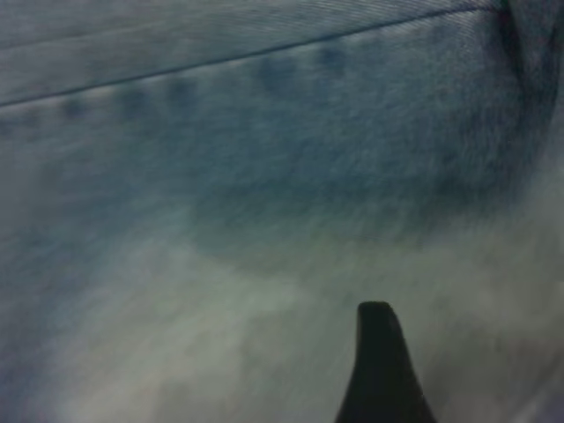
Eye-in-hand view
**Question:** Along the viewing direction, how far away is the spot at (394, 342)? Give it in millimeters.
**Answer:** 105 millimeters

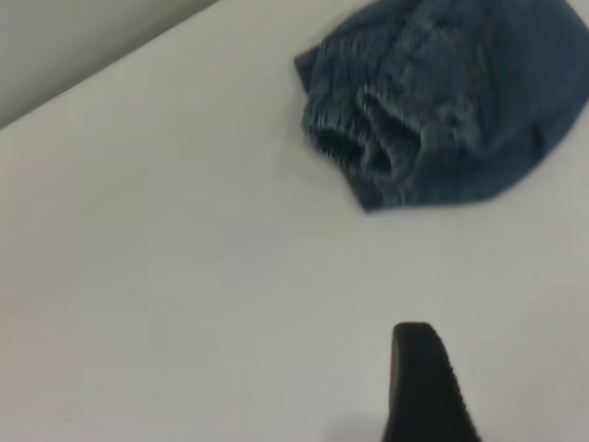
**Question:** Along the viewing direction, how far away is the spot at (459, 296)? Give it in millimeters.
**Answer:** 525 millimeters

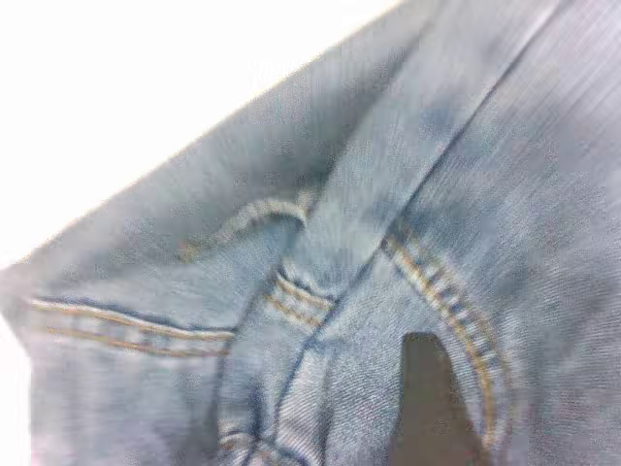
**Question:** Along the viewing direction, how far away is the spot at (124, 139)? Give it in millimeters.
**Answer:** 234 millimeters

